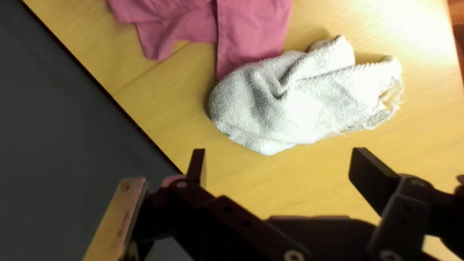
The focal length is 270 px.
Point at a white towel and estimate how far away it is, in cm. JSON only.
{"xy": [298, 98], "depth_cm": 37.1}
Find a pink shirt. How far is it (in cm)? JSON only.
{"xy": [239, 24], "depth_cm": 34.9}
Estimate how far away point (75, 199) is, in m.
0.341
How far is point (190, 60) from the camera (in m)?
0.386
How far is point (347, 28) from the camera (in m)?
0.350
